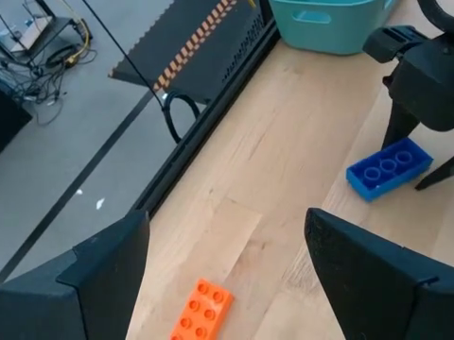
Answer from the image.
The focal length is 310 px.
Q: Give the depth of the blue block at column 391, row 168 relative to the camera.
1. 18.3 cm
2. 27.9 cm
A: 2
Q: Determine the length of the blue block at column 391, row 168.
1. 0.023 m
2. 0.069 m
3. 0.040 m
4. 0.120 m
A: 2
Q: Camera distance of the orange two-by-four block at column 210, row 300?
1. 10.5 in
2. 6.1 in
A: 1
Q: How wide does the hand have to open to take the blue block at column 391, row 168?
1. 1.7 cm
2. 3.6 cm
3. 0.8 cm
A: 2
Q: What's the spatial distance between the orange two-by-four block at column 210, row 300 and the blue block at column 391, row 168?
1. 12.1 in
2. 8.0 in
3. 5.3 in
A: 2
